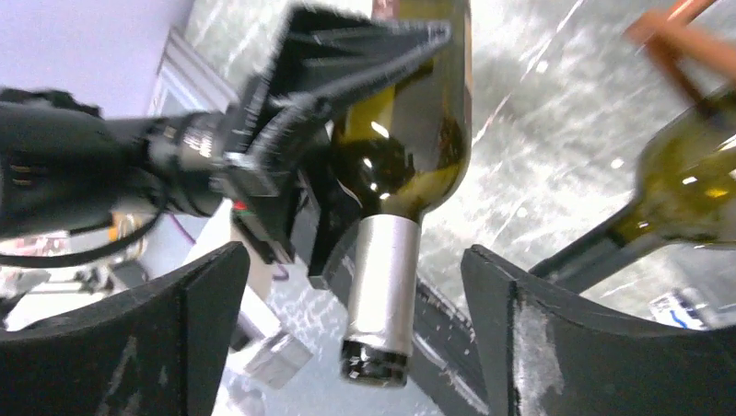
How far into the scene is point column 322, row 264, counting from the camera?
22.4 cm
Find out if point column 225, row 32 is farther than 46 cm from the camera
yes
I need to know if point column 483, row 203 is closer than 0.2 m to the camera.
no
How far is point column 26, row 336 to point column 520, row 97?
40.6 cm
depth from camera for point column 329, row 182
22.6 cm
